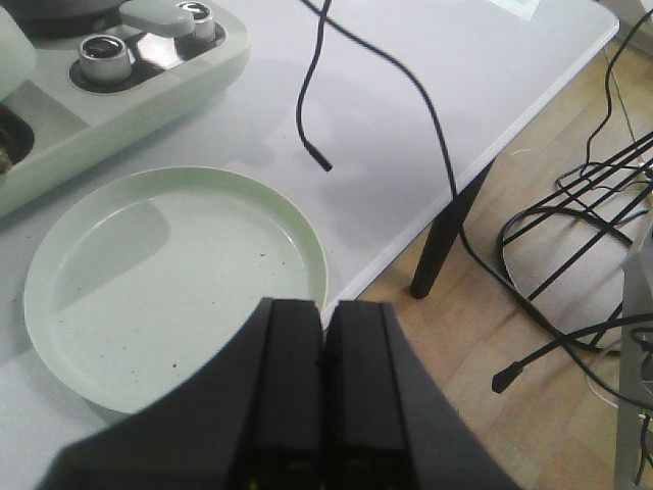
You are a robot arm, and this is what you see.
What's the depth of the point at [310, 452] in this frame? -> Roughly 2.8 in from the viewpoint.
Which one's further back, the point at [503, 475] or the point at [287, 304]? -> Looks like the point at [287, 304].
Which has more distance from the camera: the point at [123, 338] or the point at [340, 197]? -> The farther one is the point at [340, 197].
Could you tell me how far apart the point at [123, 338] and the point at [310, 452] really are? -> I get 10.6 in.
